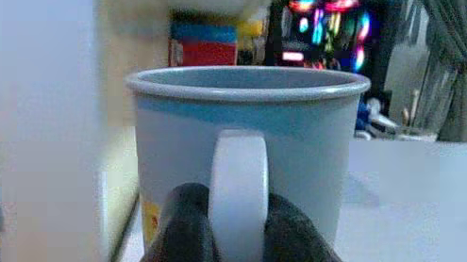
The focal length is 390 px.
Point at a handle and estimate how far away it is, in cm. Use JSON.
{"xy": [239, 193], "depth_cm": 7.8}
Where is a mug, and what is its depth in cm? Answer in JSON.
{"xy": [247, 132], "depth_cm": 9.5}
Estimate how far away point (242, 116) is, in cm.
9.5
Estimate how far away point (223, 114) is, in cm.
9.6
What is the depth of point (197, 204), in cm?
8.4
